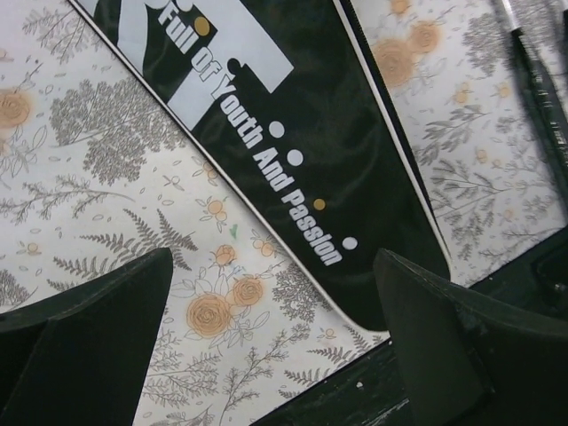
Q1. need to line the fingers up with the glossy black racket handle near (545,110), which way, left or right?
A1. The answer is right.

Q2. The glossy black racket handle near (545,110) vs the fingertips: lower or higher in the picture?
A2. In the picture, the glossy black racket handle near (545,110) appears higher than the fingertips.

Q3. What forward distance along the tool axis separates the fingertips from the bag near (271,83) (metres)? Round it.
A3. Around 0.14 metres to go.

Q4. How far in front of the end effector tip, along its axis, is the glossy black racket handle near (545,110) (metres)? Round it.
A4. Around 0.21 metres forward.

